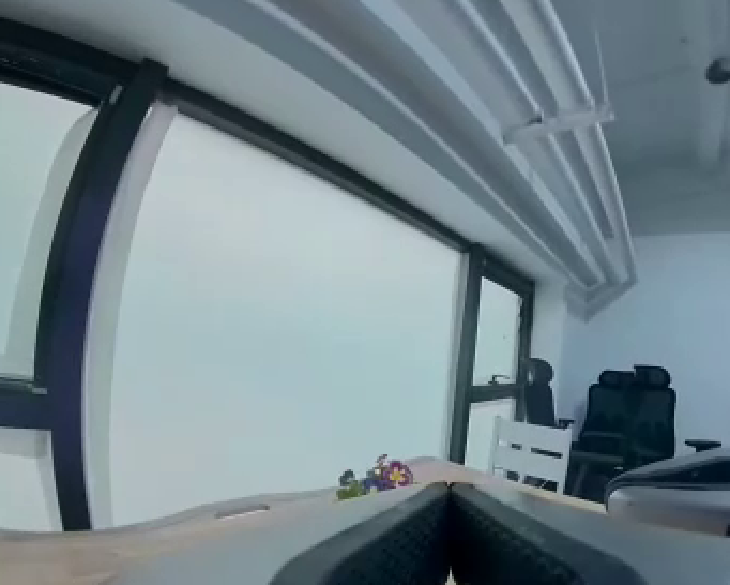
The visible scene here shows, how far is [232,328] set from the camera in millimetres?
1016

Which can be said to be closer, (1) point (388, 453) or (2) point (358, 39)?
(2) point (358, 39)

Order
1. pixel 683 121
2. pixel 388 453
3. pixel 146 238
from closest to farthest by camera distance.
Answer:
pixel 146 238 → pixel 388 453 → pixel 683 121

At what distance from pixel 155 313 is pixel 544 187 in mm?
1684

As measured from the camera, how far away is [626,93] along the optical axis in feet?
6.08

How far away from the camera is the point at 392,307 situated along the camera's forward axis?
1.47 meters

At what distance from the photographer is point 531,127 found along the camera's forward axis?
1.03 metres

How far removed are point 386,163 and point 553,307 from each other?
1822mm

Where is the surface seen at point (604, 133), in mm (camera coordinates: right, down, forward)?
(2126, -1567, 2354)

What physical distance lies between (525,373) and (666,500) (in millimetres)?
1668

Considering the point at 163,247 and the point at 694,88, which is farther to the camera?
the point at 694,88

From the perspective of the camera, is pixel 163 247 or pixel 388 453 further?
pixel 388 453

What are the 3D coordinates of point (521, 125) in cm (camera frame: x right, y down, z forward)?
(55.2, -64.6, 105.9)

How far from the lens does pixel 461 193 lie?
4.183 ft

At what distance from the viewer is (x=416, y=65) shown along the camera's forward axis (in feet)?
3.16

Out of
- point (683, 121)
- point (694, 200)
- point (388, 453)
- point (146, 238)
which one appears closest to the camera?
point (146, 238)

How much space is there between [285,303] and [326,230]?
1.072ft

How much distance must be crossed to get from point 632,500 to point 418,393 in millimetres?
1509

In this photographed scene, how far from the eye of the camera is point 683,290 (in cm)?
207.2

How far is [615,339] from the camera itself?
97.29 inches

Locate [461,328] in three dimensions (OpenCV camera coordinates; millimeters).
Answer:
(532, 199, 1727)

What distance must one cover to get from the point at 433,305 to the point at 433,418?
61.7 cm

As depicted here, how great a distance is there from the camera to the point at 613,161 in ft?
8.72
